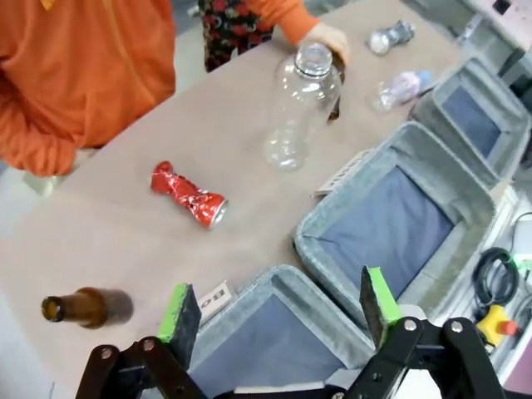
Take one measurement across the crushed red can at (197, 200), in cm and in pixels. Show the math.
True size: about 12.5 cm
Edges: (152, 172), (222, 216)
Apparent size = sqrt((222 - 152)^2 + (216 - 172)^2) = 83 px
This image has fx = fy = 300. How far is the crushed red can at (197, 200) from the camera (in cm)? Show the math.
Distance = focal length * true size / apparent size = 300 * 12.5 / 83 = 45.2 cm
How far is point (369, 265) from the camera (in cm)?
45.9
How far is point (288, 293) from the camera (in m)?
0.425
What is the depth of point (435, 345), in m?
0.085
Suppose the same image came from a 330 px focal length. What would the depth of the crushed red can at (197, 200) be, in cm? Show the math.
Distance = focal length * true size / apparent size = 330 * 12.5 / 83 = 49.7 cm
